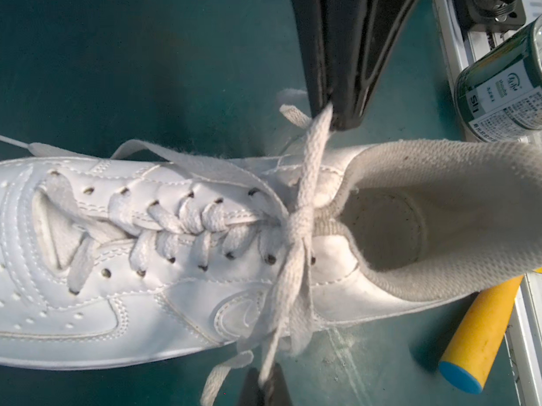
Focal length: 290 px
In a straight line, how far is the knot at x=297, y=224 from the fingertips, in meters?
0.048 metres
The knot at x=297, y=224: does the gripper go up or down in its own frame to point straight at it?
up
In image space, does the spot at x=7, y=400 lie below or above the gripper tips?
below
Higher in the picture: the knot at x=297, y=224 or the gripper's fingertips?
the knot at x=297, y=224
